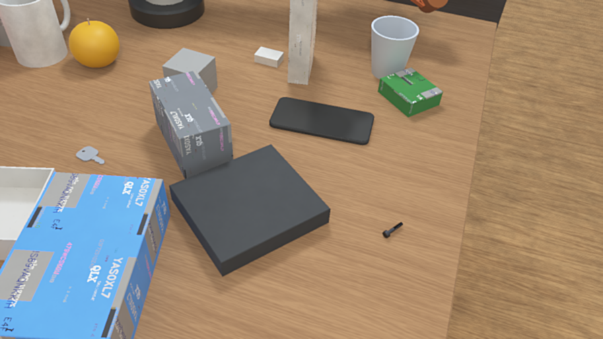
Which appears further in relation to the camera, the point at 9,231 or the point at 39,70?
the point at 39,70

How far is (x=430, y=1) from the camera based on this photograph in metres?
0.870

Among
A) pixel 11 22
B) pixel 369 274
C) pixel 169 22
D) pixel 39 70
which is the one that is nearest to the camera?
pixel 369 274

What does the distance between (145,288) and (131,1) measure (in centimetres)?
61.6

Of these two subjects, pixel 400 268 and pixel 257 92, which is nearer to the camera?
pixel 400 268

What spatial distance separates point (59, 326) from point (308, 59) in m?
0.533

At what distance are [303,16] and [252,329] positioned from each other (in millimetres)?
463

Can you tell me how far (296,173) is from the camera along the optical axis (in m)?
0.678

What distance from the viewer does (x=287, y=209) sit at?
633 millimetres

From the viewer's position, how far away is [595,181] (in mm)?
1803

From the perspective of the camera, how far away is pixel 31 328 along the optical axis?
46.7cm

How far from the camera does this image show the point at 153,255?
1.923 ft

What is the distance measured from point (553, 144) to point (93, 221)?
1.805 metres

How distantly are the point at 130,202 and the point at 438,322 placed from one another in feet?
1.191

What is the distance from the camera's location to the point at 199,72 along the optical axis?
0.779 metres

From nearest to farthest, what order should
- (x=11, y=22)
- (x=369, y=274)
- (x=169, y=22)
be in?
(x=369, y=274) → (x=11, y=22) → (x=169, y=22)

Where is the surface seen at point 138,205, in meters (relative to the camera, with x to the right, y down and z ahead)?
(-0.180, 0.040, 0.576)

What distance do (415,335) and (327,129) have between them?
33.4cm

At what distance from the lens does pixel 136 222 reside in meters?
0.558

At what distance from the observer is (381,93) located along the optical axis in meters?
0.853

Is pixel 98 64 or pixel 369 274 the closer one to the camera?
pixel 369 274

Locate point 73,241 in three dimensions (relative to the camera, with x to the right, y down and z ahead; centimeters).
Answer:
(-23.6, 7.4, 53.8)

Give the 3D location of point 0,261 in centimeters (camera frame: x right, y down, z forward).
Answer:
(-34.4, 10.6, 59.4)
